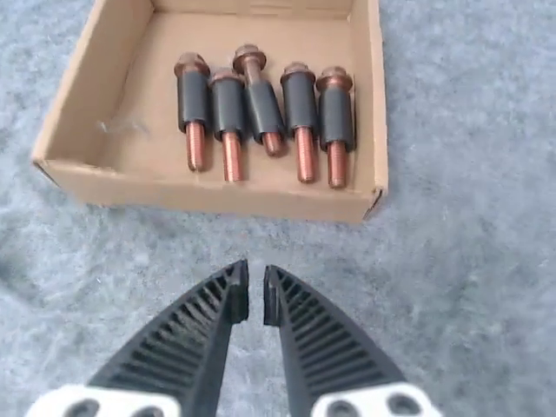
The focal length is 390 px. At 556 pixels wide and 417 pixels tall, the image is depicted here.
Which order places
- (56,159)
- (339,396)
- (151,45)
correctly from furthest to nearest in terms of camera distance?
(151,45) > (56,159) > (339,396)

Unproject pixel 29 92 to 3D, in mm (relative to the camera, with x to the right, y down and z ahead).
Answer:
(-157, -72, 254)

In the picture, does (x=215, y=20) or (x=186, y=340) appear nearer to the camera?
(x=186, y=340)

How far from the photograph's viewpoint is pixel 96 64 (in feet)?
0.697

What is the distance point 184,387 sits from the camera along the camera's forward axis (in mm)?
80

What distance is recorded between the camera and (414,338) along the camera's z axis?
6.86 inches

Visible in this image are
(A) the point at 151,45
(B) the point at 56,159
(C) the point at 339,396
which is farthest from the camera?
(A) the point at 151,45

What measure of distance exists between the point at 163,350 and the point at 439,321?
133 millimetres

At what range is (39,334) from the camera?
18.7 cm

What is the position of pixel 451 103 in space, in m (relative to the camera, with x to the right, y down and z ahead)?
(0.102, -0.058, 0.228)

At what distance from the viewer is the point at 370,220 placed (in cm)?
20.0

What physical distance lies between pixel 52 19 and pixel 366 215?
0.863 ft

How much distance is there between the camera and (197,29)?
262mm

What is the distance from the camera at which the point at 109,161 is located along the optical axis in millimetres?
224

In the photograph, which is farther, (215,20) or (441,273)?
(215,20)

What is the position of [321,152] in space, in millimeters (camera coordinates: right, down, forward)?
(27, -29, 220)

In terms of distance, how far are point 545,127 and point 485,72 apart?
48mm

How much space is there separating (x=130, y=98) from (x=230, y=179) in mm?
91

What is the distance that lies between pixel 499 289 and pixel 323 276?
80mm

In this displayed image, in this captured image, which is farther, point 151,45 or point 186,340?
point 151,45

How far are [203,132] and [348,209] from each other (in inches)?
3.70

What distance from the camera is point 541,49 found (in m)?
0.247

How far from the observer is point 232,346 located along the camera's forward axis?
17.8cm
